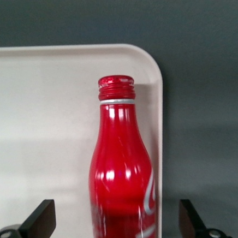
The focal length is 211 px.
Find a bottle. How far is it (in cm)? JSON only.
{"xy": [123, 174], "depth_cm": 14.6}
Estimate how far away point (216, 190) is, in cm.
19.0
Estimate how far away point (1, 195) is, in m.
0.203
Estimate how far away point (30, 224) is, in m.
0.108
